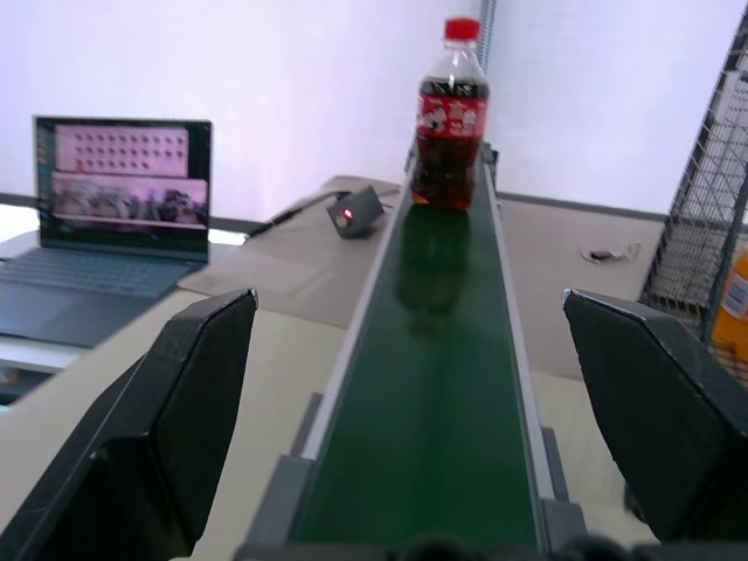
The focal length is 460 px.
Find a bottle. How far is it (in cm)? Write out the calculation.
Position in the image: (450, 118)
Edges: (417, 108), (485, 116)
Size in pixels = sqrt((485 - 417)**2 + (116 - 108)**2) = 68 px
True size ~ 5.6 cm
Depth = focal length * true size / size in pixels = 460 * 5.6 / 68 = 37.9 cm
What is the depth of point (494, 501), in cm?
16.5
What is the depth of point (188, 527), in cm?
6.9
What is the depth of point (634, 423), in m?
0.078
